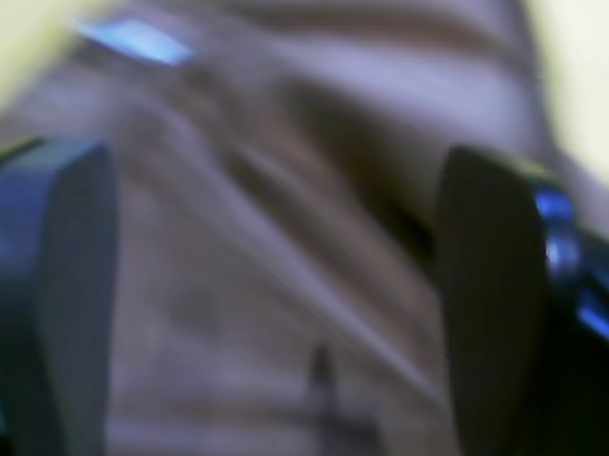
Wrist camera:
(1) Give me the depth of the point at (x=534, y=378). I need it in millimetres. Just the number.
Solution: 90
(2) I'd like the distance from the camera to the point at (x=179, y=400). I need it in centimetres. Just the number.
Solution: 23.2
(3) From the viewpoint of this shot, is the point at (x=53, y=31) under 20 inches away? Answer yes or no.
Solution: yes
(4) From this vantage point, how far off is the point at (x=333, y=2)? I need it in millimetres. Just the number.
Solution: 287
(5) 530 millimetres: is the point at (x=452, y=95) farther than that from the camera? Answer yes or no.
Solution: no
